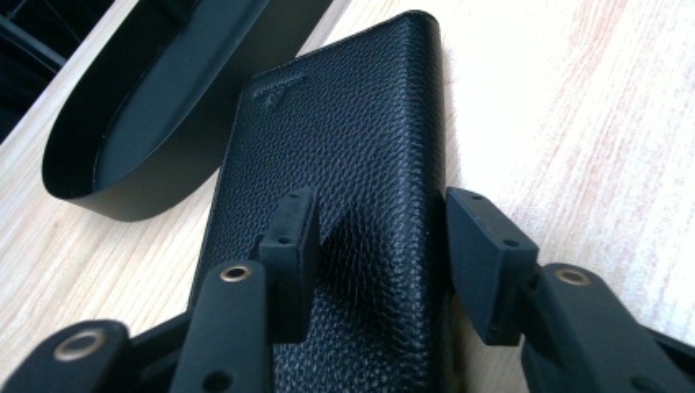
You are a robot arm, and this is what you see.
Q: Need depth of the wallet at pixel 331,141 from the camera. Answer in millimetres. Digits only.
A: 119
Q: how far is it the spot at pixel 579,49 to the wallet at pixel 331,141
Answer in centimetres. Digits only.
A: 8.9
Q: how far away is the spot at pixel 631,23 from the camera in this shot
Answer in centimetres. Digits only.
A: 11.5
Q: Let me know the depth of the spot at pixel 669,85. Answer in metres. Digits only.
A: 0.102
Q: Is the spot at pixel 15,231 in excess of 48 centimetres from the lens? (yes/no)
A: no
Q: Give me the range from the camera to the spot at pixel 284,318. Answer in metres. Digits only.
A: 0.075
